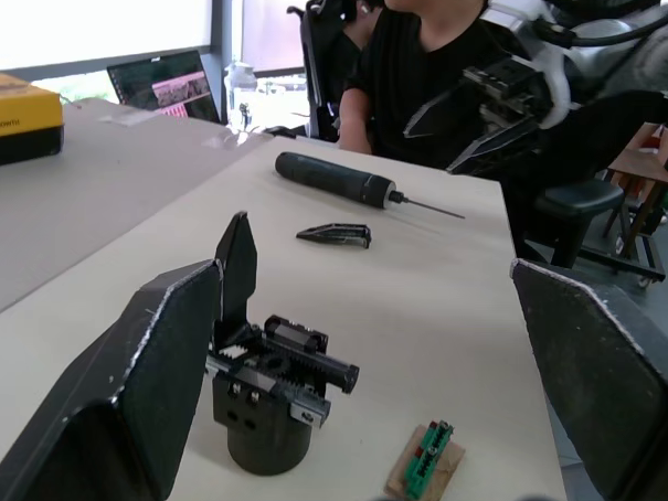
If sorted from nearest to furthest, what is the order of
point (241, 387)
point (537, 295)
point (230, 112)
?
point (537, 295), point (241, 387), point (230, 112)

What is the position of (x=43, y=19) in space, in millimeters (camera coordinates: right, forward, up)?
(-613, 902, 488)

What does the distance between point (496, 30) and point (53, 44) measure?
3.211ft

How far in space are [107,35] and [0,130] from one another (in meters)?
0.687

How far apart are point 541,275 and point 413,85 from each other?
85.5cm

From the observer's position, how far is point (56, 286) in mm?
351

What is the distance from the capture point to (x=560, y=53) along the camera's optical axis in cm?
34.5

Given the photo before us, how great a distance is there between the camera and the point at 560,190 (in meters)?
0.846

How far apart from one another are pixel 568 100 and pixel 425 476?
29.5 cm

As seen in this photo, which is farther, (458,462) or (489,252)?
(489,252)

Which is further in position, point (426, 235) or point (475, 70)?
point (426, 235)

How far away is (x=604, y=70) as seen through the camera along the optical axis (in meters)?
0.358

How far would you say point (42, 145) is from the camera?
1.845 feet

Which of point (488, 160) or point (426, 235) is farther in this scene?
point (426, 235)

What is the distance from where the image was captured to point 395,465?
9.65 inches

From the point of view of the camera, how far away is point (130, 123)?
74.6 cm

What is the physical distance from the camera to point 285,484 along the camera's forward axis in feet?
0.755

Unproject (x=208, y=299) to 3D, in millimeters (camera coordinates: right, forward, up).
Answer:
(-27, 93, -10)

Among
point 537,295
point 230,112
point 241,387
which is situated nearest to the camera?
point 537,295

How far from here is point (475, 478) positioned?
0.244 meters

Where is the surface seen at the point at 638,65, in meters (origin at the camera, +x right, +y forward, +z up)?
(0.250, 0.350, 0.152)

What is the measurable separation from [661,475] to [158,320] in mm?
78

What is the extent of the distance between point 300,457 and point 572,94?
1.173ft
